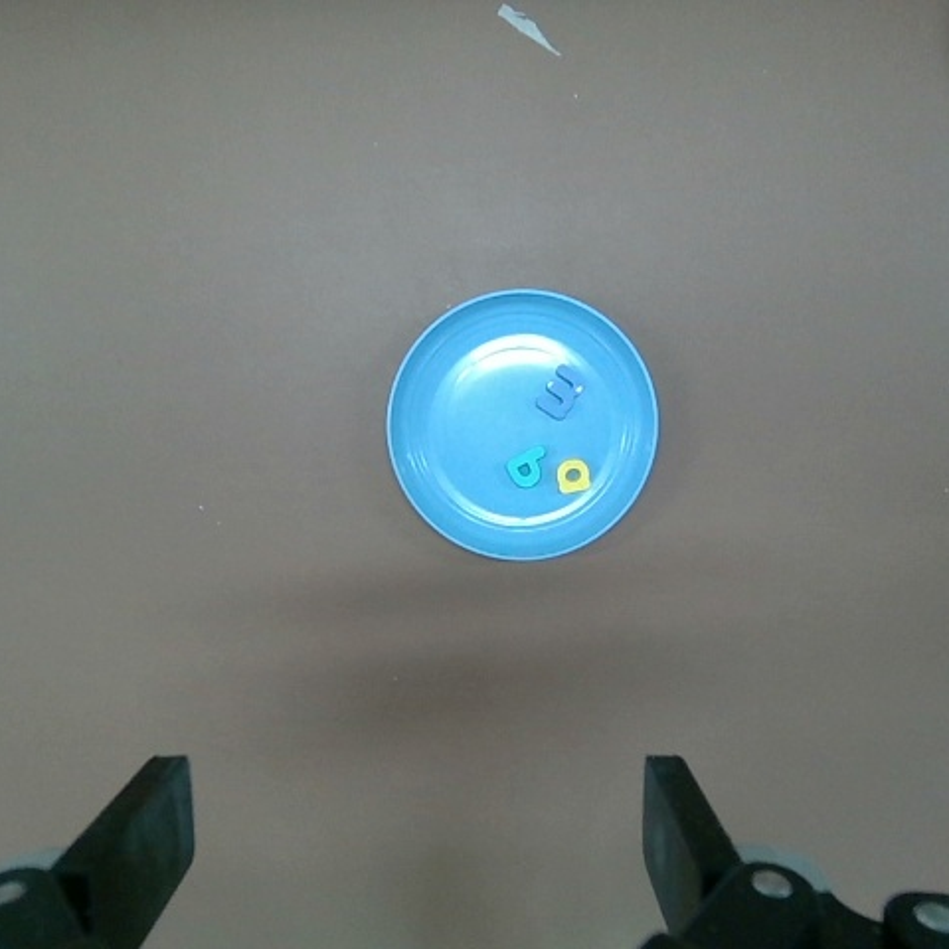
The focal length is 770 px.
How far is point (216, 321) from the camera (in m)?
0.572
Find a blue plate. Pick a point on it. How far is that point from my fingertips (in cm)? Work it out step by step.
Where the fingertips would meet: pixel (420, 772), depth ≈ 16.4 cm
Blue plate: pixel (522, 406), depth ≈ 57.4 cm
Ahead = object depth - fingertip depth = 57.4 - 16.4 = 41.0 cm
Right of the fingertips ≈ 5.1 cm
Down from the fingertips ≈ -12.0 cm
Total distance = sqrt(ahead^2 + right^2 + down^2) = sqrt(41.0^2 + 5.1^2 + (-12.0)^2) = 43.0 cm
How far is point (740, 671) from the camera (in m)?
0.603
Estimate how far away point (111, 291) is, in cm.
57.0
